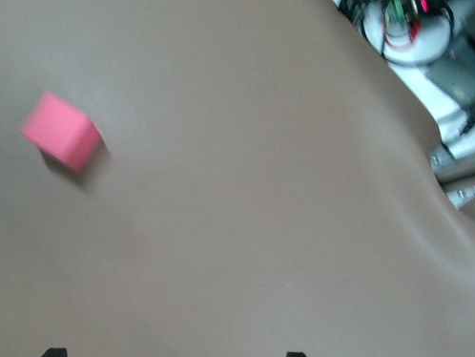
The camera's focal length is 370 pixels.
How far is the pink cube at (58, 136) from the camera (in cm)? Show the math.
True size ≈ 6.4 cm
Opposite edges: (47, 154), (77, 109)
Size in the image = √((77 − 47)² + (154 − 109)²) = 54 px
Depth = focal length × true size ÷ size in the image = 370 × 6.4 ÷ 54 = 43.9 cm
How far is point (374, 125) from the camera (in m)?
0.513
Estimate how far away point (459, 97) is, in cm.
52.2
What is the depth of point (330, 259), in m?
0.494
